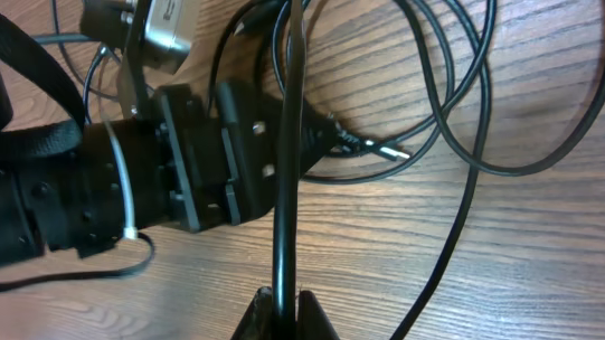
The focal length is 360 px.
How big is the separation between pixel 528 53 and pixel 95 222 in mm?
224

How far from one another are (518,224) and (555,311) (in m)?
0.055

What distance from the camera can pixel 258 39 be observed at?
0.263 meters

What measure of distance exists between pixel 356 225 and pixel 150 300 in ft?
0.936

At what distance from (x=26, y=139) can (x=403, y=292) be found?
0.234m

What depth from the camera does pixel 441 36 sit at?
0.668 feet

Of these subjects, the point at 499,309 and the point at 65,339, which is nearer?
the point at 499,309

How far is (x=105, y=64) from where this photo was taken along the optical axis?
0.354 m

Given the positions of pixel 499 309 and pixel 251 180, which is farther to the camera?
pixel 499 309

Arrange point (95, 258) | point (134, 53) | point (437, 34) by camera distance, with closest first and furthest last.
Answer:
point (134, 53) < point (437, 34) < point (95, 258)

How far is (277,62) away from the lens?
25.0cm

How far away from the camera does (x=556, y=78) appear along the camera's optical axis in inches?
7.25

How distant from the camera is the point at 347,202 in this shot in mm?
258

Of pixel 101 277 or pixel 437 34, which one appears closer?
pixel 437 34

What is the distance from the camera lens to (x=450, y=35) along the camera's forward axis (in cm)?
20.3

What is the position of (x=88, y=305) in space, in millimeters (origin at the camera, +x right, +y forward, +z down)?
(-297, 492, 189)

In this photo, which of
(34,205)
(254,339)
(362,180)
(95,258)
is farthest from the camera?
(95,258)

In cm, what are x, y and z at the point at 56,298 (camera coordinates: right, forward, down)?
(-37.7, 54.0, 19.6)

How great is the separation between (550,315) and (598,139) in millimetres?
104

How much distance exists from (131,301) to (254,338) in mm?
438

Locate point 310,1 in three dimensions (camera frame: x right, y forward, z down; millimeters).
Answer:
(5, 237, -110)

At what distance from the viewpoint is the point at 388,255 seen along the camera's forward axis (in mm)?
252

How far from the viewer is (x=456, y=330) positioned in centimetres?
24.0
